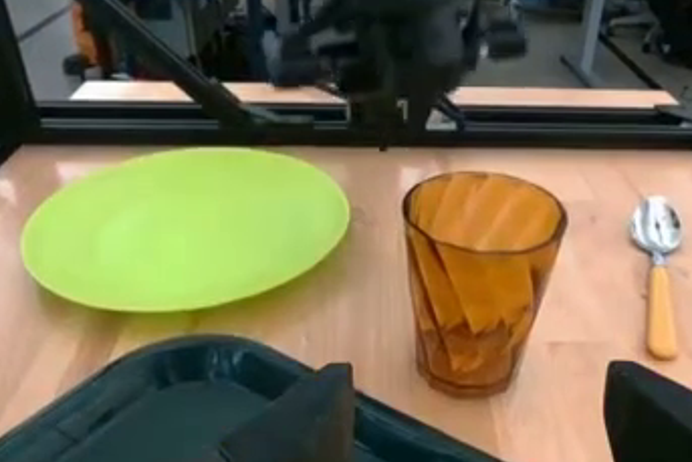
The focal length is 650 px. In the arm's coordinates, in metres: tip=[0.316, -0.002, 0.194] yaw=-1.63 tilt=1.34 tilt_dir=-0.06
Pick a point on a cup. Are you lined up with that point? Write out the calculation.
Cup: pixel (485, 283)
Spot straight below the gripper: below the image
Offset right in the image ≈ 0.026 m
Offset up in the image ≈ 0.187 m
Image right, in the arm's axes = (cos(yaw), sin(yaw)) = (cos(-1.63), sin(-1.63)) = (-0.059, -0.998)
Image up, in the arm's axes = (-sin(yaw), cos(yaw)) = (0.998, -0.059)
Move = offset right × image right + offset up × image up = 0.026 × (-0.059, -0.998) + 0.187 × (0.998, -0.059) = (0.185, -0.037) m
Goal = tip + move = (0.316, -0.002) + (0.185, -0.037) = (0.501, -0.039) m
Distance to move = √(0.185² + (-0.037)²) = 0.189 m
Lined up (within 0.02 m)? 0.189 ≥ 0.02, so no
